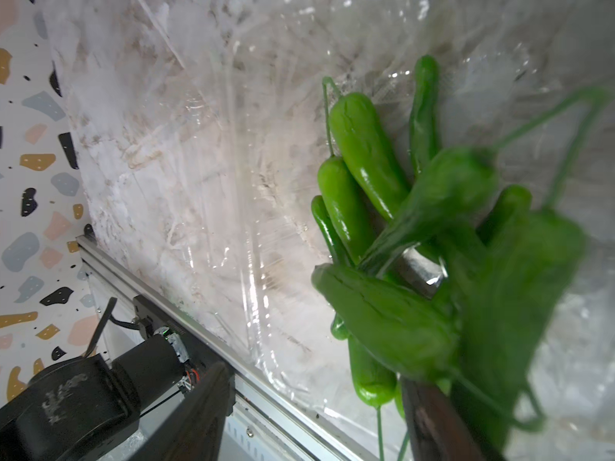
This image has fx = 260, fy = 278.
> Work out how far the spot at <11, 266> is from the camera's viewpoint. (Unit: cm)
43.0 cm
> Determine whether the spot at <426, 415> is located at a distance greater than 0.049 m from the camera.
yes
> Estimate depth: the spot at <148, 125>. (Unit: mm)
254 mm
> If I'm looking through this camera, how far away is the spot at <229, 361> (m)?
0.282 m
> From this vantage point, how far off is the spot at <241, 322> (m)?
0.252 m
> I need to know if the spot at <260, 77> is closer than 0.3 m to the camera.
yes
